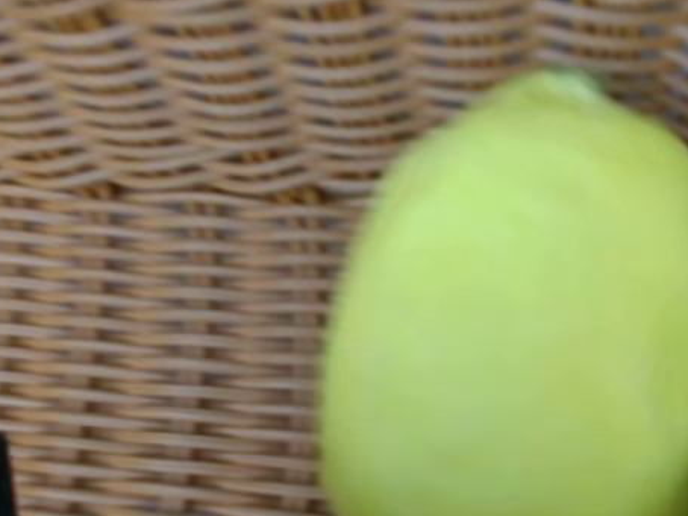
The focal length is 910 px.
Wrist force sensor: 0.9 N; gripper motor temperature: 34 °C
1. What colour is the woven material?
Light brown or tan
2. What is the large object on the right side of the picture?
It looks like a lemon or a similar rounded fruit.
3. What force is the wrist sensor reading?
0.9 N
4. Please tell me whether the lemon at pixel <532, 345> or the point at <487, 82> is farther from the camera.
The point at <487, 82>.
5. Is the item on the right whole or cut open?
It looks whole, with no cut visible.
